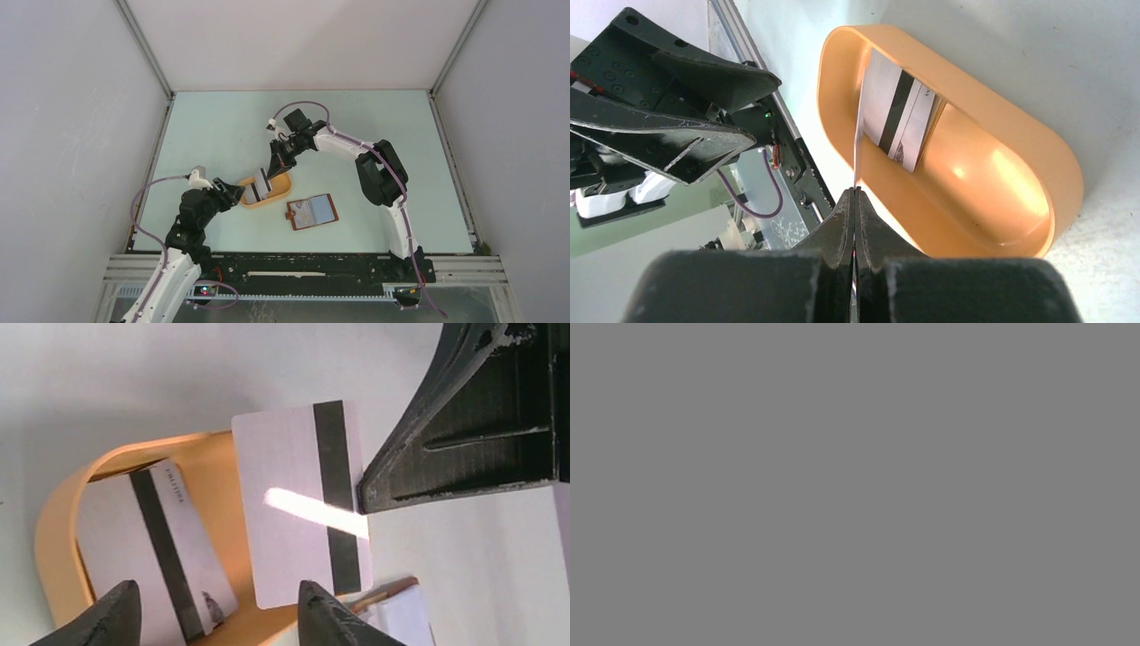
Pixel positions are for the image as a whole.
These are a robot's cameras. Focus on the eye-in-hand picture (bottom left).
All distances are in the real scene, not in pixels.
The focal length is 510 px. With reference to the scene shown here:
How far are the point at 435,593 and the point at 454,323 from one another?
0.270 metres

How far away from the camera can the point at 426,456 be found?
222 mm

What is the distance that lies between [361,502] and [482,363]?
0.074 m

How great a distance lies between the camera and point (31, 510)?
199 mm

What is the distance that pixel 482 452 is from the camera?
22.9 cm

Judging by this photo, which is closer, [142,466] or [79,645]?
[79,645]

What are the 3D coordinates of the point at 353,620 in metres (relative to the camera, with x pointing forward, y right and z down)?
(0.109, 0.014, 0.029)

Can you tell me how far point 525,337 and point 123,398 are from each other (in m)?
0.178

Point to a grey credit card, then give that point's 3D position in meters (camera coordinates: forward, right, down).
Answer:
(151,558), at (0.225, -0.062, 0.034)

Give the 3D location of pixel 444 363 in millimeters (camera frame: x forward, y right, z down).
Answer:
(233, 68, -51)

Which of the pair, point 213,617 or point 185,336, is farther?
point 185,336

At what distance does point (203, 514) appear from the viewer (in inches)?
10.43

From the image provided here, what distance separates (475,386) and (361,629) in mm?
151

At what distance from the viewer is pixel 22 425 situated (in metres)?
0.205

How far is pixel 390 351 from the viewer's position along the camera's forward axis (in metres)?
0.481

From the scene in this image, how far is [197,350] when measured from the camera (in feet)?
0.967

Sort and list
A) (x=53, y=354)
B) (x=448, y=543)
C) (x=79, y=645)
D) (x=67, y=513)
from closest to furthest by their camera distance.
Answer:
(x=79, y=645), (x=67, y=513), (x=53, y=354), (x=448, y=543)

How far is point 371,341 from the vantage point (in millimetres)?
457
